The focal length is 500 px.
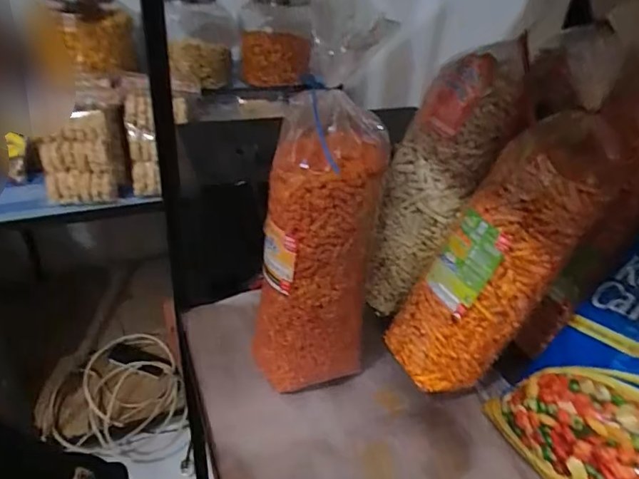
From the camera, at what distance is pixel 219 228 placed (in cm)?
106.1

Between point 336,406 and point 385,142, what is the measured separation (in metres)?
0.375

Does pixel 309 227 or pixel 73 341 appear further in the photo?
pixel 73 341

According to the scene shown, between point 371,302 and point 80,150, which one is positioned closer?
point 371,302

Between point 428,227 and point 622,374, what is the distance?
1.079 feet

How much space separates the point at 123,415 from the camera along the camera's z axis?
4.966ft

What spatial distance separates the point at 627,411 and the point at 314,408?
0.381m

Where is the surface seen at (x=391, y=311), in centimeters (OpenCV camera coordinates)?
(11.8, 11.8, 82.9)

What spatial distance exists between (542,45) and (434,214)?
28.5 centimetres

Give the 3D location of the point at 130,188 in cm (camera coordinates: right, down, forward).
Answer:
(-43.2, -11.7, 115.0)

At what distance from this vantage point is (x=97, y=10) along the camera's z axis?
125.9 cm

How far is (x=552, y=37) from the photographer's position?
0.709m

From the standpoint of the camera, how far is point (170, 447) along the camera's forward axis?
1541 mm

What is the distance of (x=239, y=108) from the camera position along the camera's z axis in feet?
4.644

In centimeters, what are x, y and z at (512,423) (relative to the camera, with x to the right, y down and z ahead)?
(24.4, 23.3, 63.6)

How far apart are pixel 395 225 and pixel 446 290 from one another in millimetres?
162

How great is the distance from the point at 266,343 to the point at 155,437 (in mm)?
1073

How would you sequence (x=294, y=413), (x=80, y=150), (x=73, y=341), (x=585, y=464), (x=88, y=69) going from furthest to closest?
(x=73, y=341) > (x=88, y=69) > (x=80, y=150) > (x=294, y=413) > (x=585, y=464)

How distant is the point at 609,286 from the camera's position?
584mm

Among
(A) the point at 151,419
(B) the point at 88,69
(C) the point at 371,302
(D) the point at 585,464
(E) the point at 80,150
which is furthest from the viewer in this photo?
(A) the point at 151,419

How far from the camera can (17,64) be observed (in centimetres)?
98.4

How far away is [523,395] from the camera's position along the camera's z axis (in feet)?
2.072

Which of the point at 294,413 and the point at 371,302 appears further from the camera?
the point at 371,302
